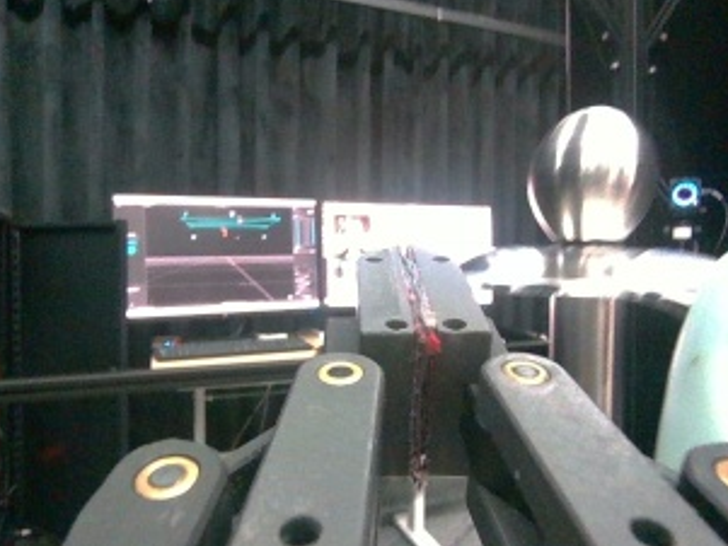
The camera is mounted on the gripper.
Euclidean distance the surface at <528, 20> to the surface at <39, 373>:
2.42 m.
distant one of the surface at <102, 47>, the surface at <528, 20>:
The surface at <528, 20>.
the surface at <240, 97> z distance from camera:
1.94 m.
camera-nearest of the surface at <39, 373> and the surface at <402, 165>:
The surface at <39, 373>.
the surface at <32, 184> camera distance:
1.70 m.
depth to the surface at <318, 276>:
1.65 m.
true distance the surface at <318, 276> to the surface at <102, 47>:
1.08 m.
